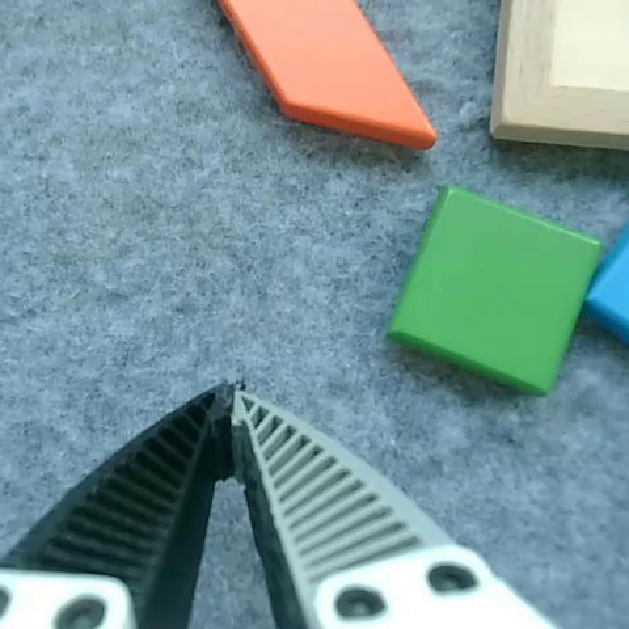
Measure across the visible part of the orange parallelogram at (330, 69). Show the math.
True span ≈ 2.6 cm
Opposite edges: (277, 102), (379, 40)
Apparent span = √((379 - 277)² + (102 - 40)²) = 119 px
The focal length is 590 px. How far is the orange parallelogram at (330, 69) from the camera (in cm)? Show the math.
Depth = focal length · true span / apparent span = 590 · 2.6 / 119 = 12.9 cm
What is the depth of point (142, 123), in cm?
14.3
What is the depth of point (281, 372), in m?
0.136
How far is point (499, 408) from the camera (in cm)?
13.1
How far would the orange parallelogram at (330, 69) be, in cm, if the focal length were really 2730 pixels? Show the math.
Depth = focal length · true span / apparent span = 2730 · 2.6 / 119 = 59.6 cm
